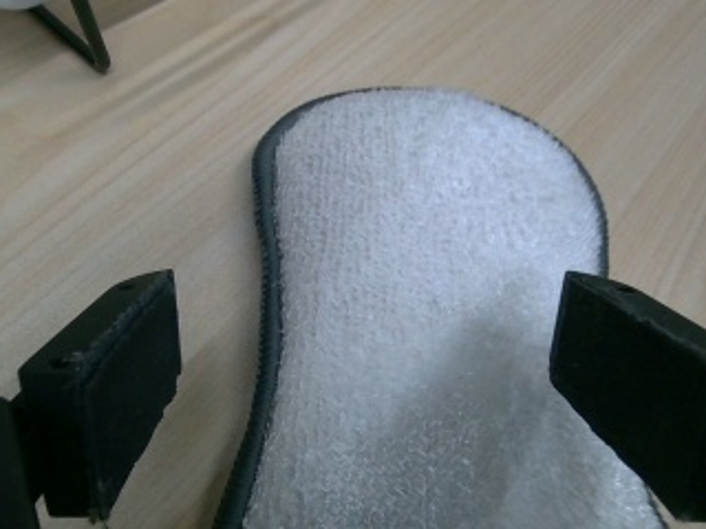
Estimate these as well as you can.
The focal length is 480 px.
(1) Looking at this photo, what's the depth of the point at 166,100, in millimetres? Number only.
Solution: 141
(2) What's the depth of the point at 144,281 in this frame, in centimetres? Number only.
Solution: 8.3
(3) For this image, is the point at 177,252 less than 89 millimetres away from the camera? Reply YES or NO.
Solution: NO.
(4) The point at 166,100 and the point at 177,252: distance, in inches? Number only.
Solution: 2.0
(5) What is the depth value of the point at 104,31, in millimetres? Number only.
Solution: 147
